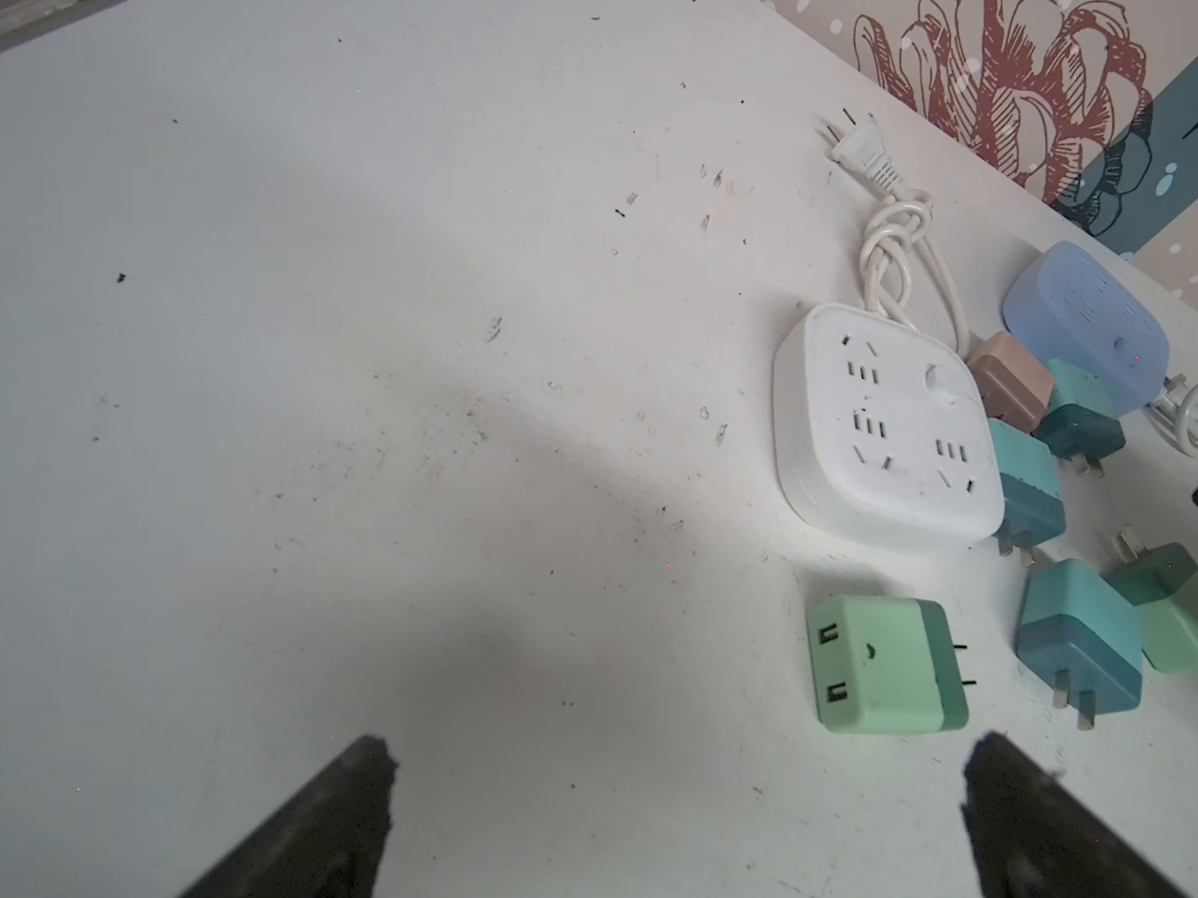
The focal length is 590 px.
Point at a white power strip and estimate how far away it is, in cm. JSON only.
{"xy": [879, 420], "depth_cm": 24.3}
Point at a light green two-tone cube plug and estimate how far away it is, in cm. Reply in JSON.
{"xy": [879, 641], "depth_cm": 19.9}
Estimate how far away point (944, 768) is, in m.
0.217
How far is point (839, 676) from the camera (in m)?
0.199
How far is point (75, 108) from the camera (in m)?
0.204
